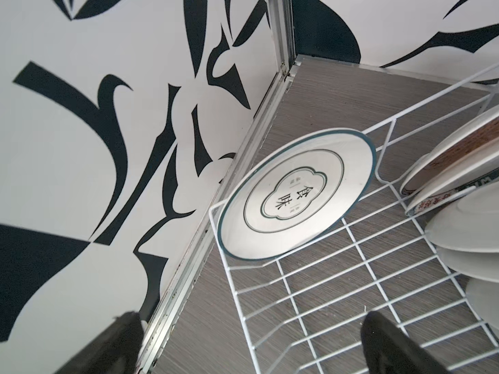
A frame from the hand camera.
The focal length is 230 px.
Q1. From the gripper's fingertips, is the white plate at (305, 185) farther than 30 centimetres away in a straight line? Yes or no?
A1. No

Q2. Does the pale plate at (457, 142) fall outside a 17 centimetres radius around the gripper's fingertips? Yes or no?
A2. Yes

